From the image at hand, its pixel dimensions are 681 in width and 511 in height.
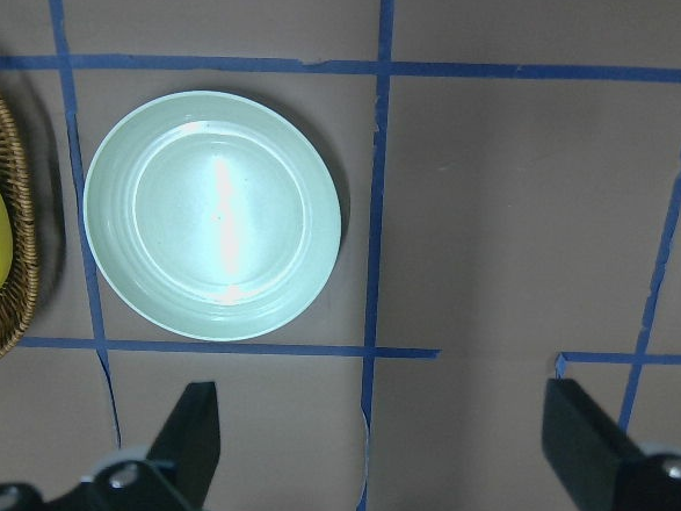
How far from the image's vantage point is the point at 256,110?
1.288ft

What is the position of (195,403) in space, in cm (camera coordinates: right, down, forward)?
(-3.4, 3.5, 12.9)

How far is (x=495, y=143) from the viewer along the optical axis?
420 millimetres

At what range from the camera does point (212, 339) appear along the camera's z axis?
447 millimetres

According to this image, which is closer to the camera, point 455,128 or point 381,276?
point 455,128

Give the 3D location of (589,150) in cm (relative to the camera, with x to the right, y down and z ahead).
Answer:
(19.3, -8.1, 42.1)

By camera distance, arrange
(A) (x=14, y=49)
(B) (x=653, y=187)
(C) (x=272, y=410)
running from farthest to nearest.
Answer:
1. (C) (x=272, y=410)
2. (B) (x=653, y=187)
3. (A) (x=14, y=49)

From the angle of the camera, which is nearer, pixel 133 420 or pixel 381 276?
pixel 381 276

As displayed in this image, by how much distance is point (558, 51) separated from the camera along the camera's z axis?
399 millimetres

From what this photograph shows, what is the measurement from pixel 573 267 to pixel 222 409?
33.5cm

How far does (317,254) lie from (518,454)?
0.913ft

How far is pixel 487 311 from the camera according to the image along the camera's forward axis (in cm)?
46.5

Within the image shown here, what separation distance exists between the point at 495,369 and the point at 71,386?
1.267 feet

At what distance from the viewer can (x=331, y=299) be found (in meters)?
0.464

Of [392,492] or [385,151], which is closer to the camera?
[385,151]

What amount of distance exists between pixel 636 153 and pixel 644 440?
27.3 centimetres

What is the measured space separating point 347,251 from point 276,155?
98mm

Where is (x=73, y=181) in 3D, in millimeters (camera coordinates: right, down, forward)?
(-214, -59, 434)

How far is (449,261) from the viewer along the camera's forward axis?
451 millimetres

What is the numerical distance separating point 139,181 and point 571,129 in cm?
33.6

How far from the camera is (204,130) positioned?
409 mm

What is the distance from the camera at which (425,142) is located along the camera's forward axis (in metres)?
0.421

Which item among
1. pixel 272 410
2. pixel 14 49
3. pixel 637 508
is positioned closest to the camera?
pixel 637 508
